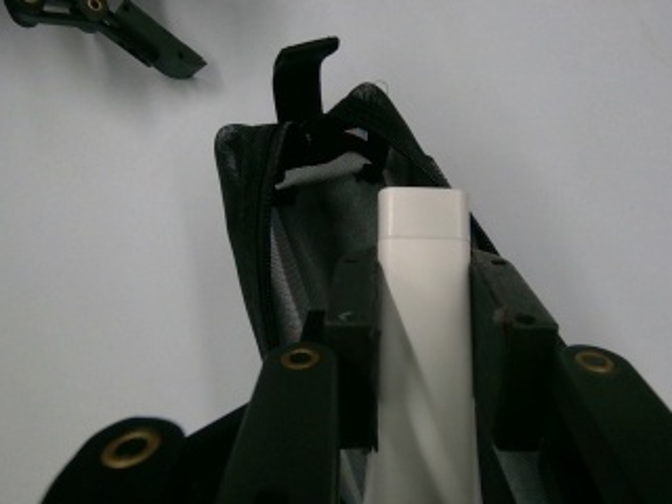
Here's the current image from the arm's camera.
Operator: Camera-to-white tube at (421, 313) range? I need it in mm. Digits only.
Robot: 96
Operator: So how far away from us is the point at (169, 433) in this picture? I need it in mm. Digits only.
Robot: 62
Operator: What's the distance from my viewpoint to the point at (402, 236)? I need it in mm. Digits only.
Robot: 105
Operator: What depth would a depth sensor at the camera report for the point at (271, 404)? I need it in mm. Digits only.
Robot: 62
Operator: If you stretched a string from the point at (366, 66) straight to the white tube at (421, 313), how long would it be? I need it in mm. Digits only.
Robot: 177
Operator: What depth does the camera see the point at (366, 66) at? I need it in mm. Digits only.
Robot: 235
